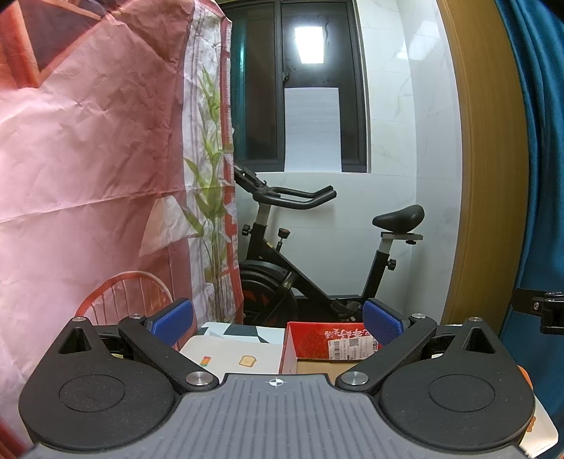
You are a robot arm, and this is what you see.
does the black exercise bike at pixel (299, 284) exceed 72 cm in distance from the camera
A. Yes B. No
A. Yes
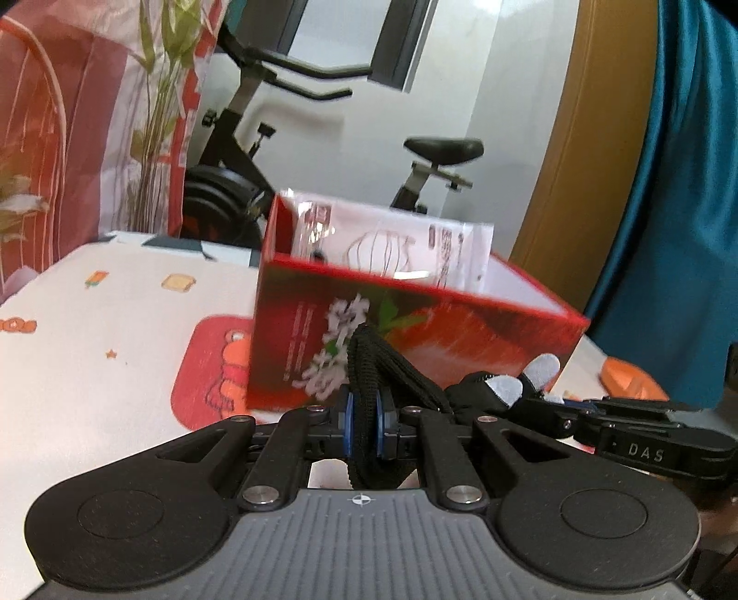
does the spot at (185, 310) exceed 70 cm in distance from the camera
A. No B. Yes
A. No
